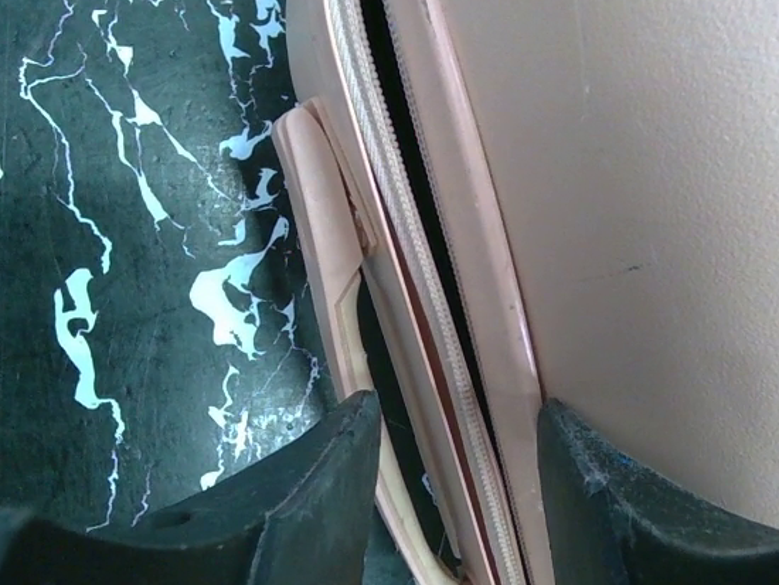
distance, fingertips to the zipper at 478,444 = 13 millimetres
